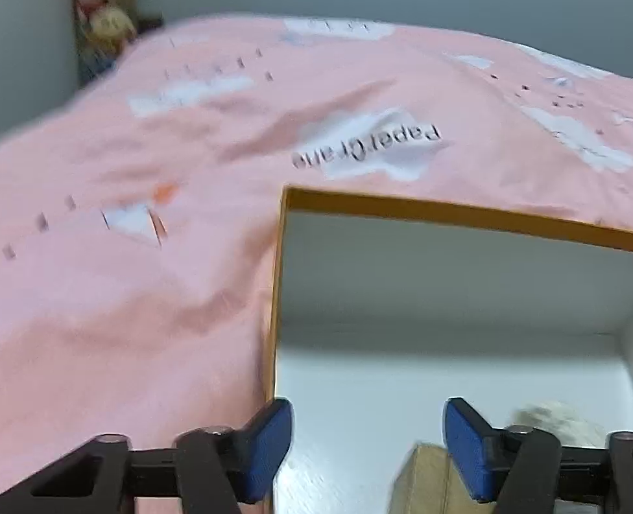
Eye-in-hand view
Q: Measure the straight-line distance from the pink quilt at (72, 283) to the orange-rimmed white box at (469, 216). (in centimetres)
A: 25.7cm.
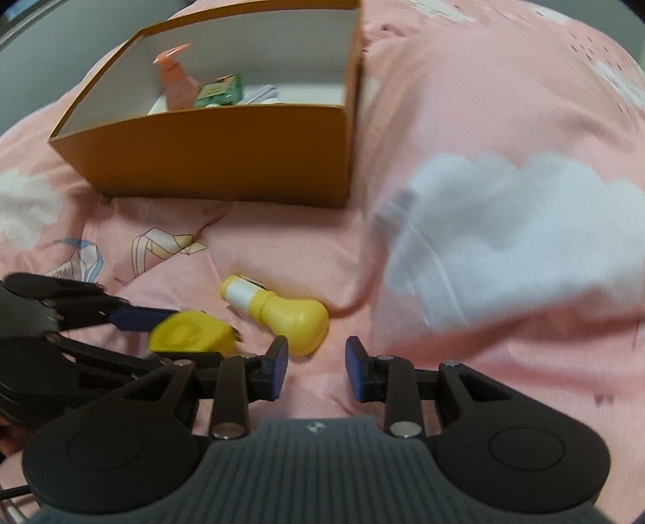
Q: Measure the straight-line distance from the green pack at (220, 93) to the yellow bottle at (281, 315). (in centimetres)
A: 24.9cm.
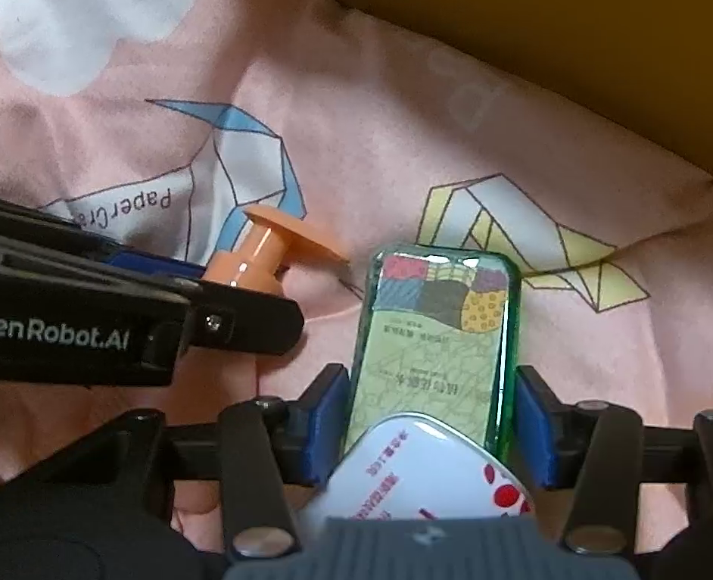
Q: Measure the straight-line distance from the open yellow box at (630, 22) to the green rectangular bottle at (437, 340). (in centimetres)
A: 9.5cm.
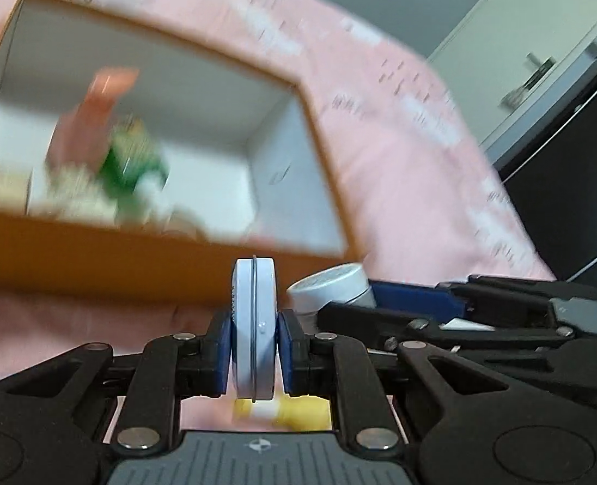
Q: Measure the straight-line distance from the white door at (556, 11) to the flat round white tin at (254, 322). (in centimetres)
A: 263.5cm.
